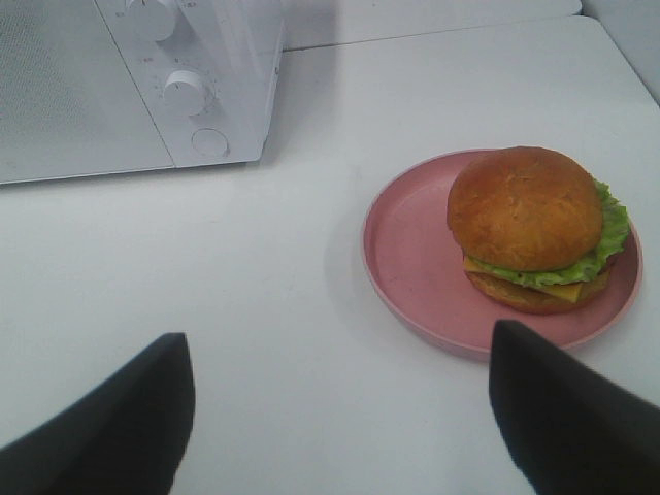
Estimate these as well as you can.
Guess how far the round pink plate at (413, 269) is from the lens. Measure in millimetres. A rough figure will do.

roughly 426 millimeters

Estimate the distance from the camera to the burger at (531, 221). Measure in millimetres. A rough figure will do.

roughly 332 millimeters

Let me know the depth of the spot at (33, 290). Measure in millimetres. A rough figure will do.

roughly 469 millimeters

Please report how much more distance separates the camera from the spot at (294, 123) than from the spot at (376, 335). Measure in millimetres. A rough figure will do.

roughly 196 millimeters

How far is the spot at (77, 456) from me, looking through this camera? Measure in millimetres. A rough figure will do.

roughly 72 millimeters

